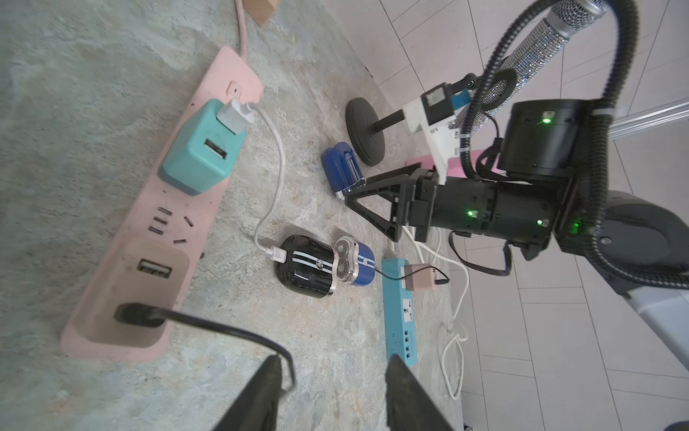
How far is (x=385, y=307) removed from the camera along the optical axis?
1.278 feet

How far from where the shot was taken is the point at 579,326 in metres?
0.581

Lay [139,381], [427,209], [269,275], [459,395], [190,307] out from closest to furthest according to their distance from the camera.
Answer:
[139,381] < [190,307] < [269,275] < [427,209] < [459,395]

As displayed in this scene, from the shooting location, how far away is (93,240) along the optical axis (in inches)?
5.72

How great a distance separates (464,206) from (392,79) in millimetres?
437

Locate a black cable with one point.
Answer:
(224,328)

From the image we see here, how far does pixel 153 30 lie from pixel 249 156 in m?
0.112

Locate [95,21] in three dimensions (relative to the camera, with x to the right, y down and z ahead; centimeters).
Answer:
(-16.3, -13.2, 16.5)

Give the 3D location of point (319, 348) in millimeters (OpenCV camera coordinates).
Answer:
(-17, 126, 267)

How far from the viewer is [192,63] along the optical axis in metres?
0.213

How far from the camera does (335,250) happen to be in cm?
28.2

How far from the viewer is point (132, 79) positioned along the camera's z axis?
176 mm

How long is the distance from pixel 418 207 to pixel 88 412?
0.282 meters

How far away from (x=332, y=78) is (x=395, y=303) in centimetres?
36.1

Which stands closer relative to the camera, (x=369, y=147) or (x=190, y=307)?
(x=190, y=307)

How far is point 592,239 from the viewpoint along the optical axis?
0.205 meters

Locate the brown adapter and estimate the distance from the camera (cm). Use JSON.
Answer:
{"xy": [142, 284], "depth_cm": 11.7}

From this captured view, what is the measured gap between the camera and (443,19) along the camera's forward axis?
46.6 centimetres

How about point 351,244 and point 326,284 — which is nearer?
point 326,284
